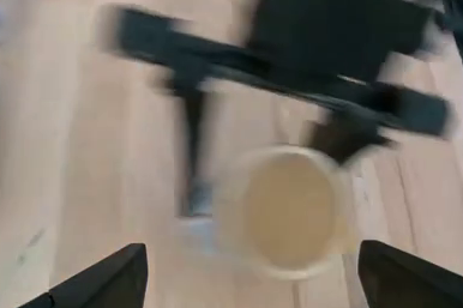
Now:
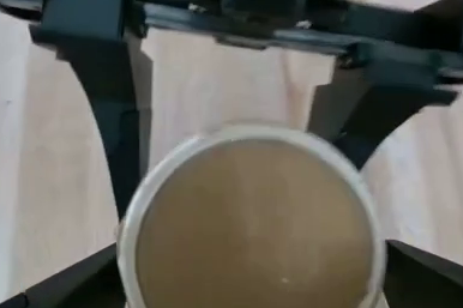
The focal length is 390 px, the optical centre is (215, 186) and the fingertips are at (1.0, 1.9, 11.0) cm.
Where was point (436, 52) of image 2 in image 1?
[385, 114]
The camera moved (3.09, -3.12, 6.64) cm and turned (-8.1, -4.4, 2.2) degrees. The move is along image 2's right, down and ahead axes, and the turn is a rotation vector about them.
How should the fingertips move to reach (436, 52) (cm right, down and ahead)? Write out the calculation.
Match in image 1: (385, 114)
Lens distortion: too large to triangulate
Depth ≈ 11.9 cm
Right of the camera = (x - centre x) × depth / focal length = (436 - 215) × 11.9 / 390 = 6.7 cm
Down from the camera = (y - centre y) × depth / focal length = (52 - 186) × 11.9 / 390 = -4.1 cm
Offset = (right, down, depth) - fingertips = (6.7, -4.1, 11.9) - (1.0, 1.9, 11.0) = (5.7, -6.0, 0.9) cm
Between the fingers? no
